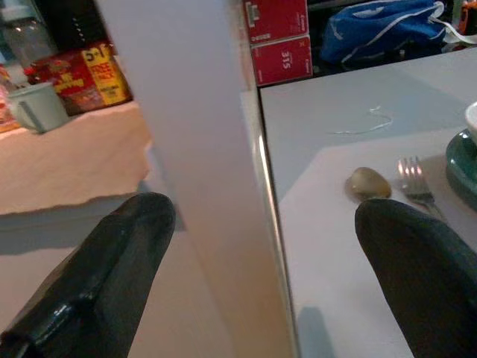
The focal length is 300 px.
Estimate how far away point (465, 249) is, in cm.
6.4
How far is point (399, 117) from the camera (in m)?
0.448
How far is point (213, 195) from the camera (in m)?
0.298
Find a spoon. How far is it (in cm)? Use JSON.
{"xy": [369, 183], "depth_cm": 31.4}
